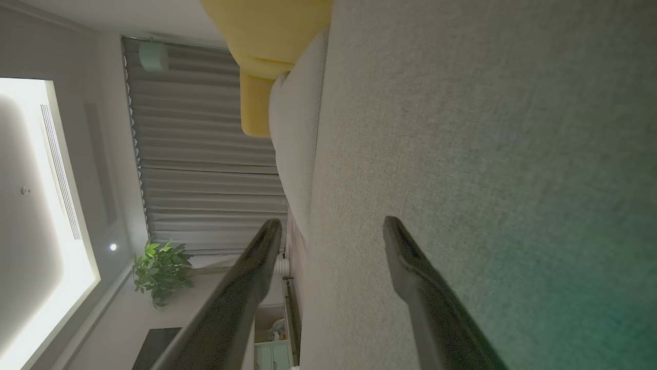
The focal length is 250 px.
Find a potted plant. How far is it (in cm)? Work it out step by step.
Pixel: (160, 270)
Endpoints: (160, 247), (164, 305)
Span in the image = √((164 - 160)² + (305 - 247)²) = 58 px
Actual span ≈ 69.9 cm
Depth = focal length · actual span / span in the image = 250 · 69.9 / 58 = 301.3 cm
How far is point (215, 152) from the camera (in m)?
3.428
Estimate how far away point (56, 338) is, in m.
2.156
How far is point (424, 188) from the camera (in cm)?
13.4
